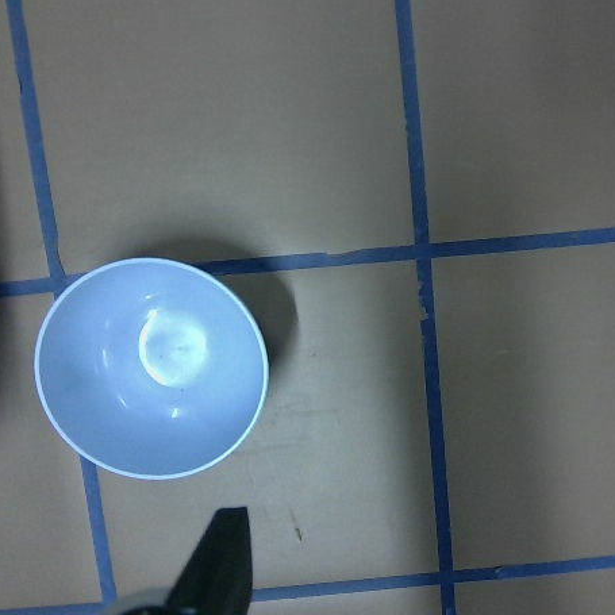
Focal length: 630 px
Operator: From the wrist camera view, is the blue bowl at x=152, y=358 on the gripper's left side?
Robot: yep
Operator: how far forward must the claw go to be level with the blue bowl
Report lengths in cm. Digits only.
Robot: 26.6
